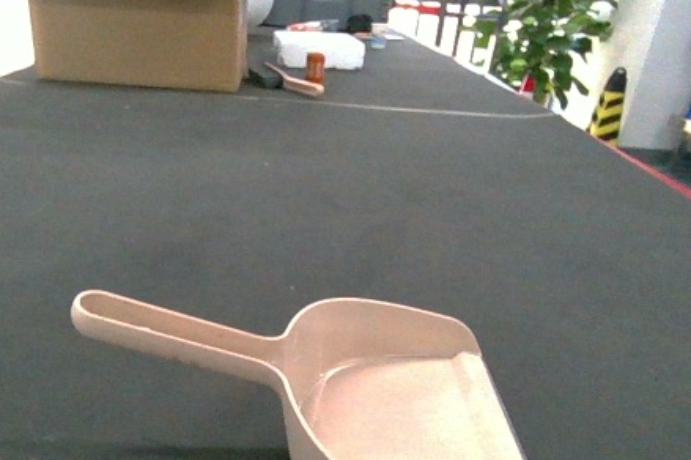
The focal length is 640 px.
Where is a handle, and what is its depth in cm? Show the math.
Location: (114, 319)
Opposite edges: (73, 308), (268, 360)
Apparent span = √((268 − 73)² + (360 − 308)²) = 202 px
Real span ≈ 11.9 cm
Depth = focal length × real span ÷ apparent span = 640 × 11.9 ÷ 202 = 37.7 cm
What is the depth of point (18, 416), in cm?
42.5
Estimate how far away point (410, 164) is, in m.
1.03
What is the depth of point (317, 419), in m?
0.43
